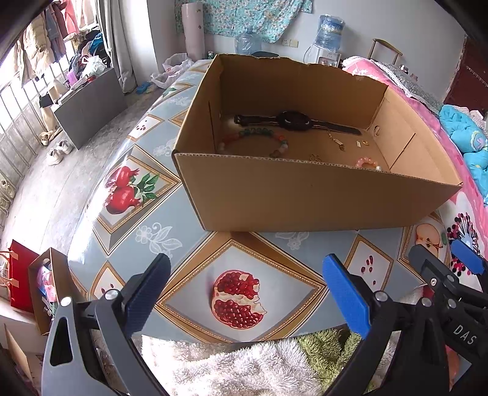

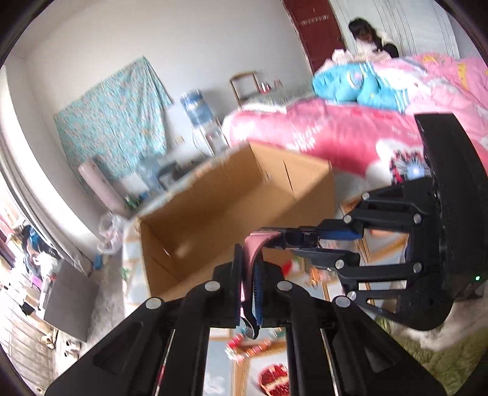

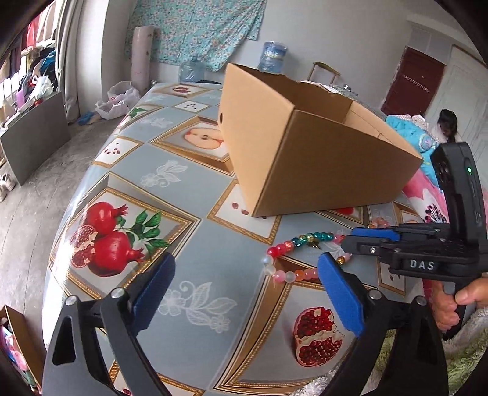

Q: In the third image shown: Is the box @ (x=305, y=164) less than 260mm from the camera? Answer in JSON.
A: {"answer": true}
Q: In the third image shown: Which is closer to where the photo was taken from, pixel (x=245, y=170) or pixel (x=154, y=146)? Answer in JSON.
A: {"answer": "pixel (x=245, y=170)"}
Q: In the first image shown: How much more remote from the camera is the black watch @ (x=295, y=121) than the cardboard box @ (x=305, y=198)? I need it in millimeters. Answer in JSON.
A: {"answer_mm": 140}
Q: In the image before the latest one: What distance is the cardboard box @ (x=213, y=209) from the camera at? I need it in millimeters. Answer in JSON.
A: {"answer_mm": 414}
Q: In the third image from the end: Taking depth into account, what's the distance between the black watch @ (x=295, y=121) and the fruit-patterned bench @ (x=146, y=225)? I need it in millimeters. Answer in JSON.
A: {"answer_mm": 264}
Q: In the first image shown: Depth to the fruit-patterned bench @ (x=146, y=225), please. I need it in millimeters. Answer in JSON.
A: {"answer_mm": 196}
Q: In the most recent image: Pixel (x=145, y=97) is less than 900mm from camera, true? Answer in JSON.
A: {"answer": true}
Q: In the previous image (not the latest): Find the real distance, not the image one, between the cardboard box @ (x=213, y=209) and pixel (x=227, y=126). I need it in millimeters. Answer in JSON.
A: {"answer_mm": 681}
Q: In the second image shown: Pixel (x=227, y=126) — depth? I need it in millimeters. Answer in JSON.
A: {"answer_mm": 939}
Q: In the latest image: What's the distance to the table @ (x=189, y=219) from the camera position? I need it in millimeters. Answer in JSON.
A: {"answer_mm": 172}
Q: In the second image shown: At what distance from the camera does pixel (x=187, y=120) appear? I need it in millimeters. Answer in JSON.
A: {"answer_mm": 1943}
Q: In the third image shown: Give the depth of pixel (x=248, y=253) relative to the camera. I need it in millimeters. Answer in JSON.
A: {"answer_mm": 163}
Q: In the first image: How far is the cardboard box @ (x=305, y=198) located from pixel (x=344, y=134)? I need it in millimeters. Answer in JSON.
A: {"answer_mm": 238}
